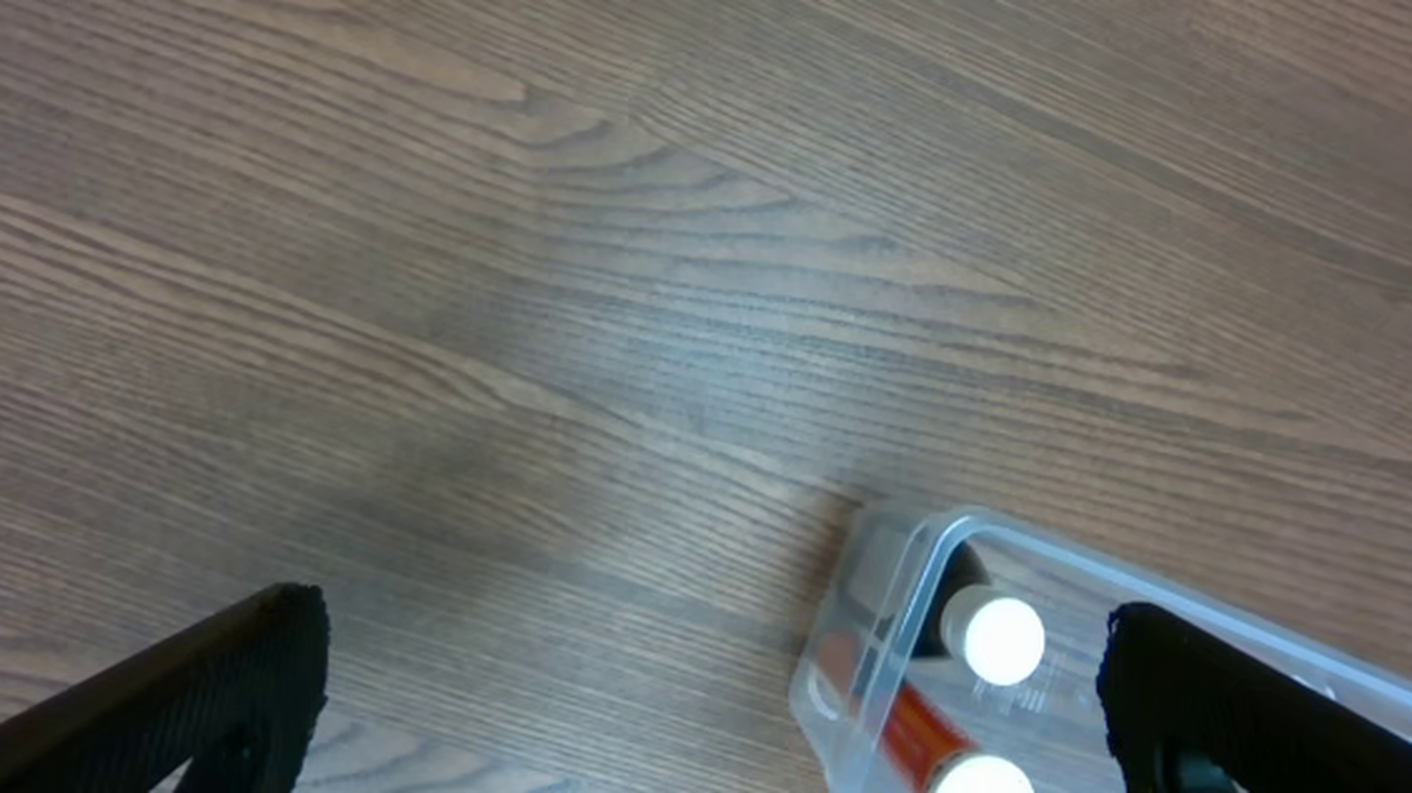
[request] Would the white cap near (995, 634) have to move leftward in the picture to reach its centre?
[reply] yes
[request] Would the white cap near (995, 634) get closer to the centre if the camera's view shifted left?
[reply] no
